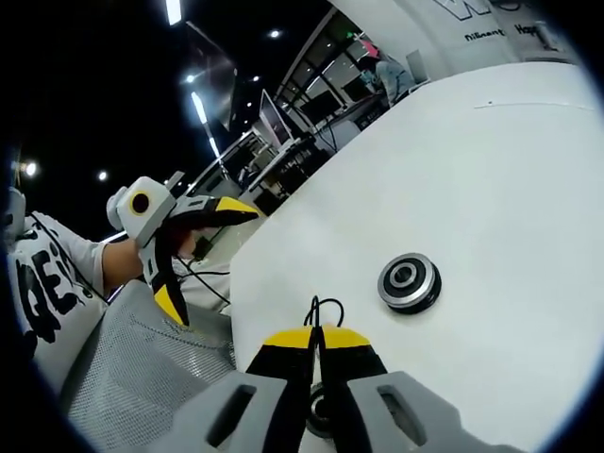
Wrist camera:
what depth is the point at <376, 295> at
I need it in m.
Approx. 0.149 m.
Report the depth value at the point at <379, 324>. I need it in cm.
Approx. 12.7 cm.
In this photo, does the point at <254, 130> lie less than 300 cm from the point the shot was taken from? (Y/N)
N.
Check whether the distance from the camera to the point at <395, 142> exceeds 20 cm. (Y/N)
Y.
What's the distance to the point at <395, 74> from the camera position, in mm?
Approx. 1305 mm.
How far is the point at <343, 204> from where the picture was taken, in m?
Approx. 0.312 m.
